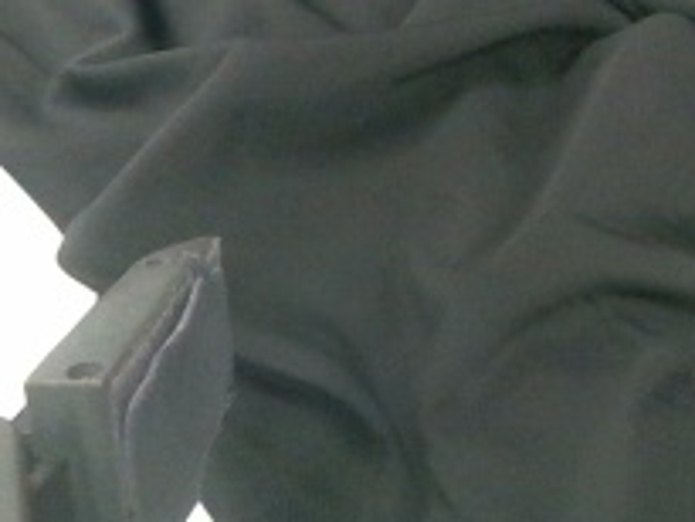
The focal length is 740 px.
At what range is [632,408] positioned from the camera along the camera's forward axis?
0.165 metres

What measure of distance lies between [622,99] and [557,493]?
0.115 meters

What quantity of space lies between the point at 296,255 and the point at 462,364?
4.7cm

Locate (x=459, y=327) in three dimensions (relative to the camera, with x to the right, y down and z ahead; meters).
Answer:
(0.026, 0.015, 0.169)

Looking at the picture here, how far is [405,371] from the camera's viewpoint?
0.166 metres

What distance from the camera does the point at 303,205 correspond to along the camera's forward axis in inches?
7.32

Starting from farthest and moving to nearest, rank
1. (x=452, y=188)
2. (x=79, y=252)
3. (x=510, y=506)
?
(x=452, y=188), (x=79, y=252), (x=510, y=506)

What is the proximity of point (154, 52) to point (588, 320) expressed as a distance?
14.1 cm

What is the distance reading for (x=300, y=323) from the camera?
0.170m

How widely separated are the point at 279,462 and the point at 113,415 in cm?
9.1

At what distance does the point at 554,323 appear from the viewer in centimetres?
17.5

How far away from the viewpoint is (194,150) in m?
0.183

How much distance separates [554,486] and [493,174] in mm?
84

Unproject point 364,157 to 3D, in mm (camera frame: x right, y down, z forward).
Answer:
(5, -28, 195)

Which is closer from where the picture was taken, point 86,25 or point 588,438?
point 588,438

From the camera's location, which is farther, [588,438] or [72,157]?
[72,157]

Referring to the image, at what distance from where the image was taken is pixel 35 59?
208 mm

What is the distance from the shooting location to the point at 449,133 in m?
0.202

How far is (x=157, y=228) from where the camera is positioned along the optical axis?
6.94 inches

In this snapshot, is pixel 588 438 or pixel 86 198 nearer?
pixel 588 438

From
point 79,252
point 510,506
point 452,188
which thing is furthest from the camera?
point 452,188

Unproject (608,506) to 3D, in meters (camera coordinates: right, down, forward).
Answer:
(0.053, 0.050, 0.148)

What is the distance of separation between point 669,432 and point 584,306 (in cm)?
3.5
